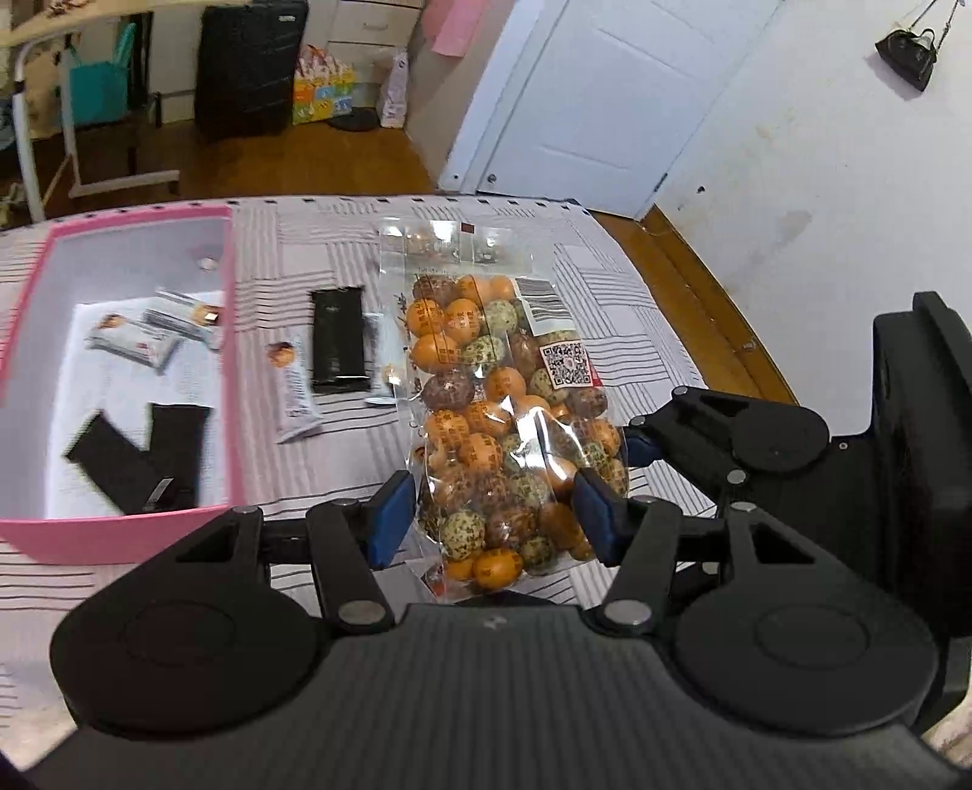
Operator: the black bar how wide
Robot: ~0.053 m.
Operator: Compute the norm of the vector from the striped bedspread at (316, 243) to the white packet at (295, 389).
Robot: ~0.228 m.
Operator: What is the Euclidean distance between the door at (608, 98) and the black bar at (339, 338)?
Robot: ~1.422 m.
